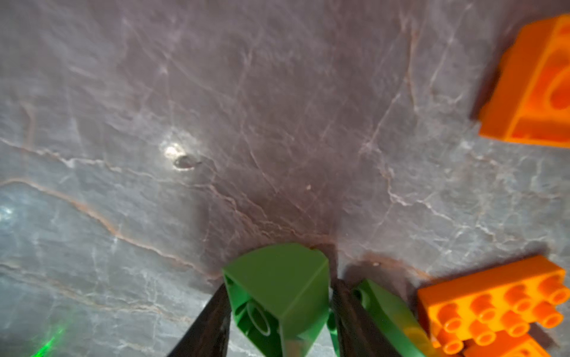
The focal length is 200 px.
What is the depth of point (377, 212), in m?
0.09
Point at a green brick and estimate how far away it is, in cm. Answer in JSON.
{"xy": [291, 272], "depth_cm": 7.6}
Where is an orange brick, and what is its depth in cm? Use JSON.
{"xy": [507, 296], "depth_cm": 9.5}
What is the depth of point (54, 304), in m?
0.09
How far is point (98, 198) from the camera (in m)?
0.08
